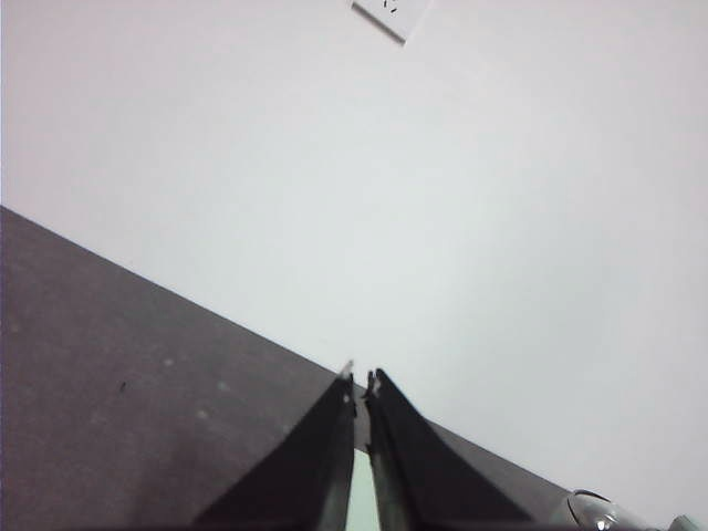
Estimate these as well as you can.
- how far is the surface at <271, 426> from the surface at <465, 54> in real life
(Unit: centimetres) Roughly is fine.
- 55 centimetres
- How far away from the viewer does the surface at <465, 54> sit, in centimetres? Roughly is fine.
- 71 centimetres
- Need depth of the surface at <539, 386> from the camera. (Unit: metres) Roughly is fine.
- 0.88 metres
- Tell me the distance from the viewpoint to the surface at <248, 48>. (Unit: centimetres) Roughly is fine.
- 66 centimetres
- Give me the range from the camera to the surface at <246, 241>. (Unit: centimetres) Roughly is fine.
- 72 centimetres
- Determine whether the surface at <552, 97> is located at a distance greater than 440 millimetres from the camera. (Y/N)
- Y
